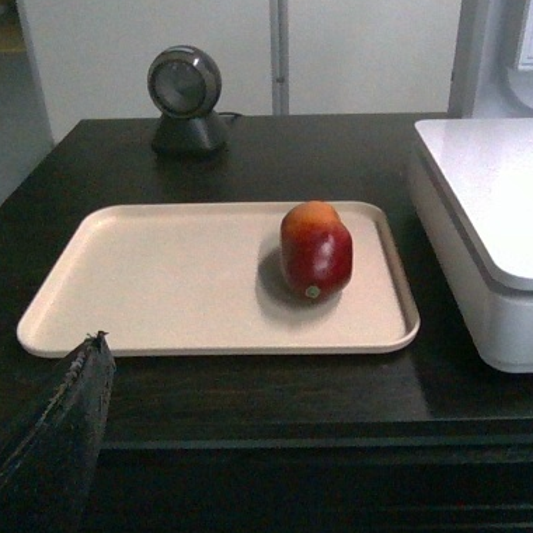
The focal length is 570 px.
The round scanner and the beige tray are 0.33 m apart.
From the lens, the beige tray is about 0.47 m away.
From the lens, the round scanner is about 0.71 m away.
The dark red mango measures 0.06 m across.
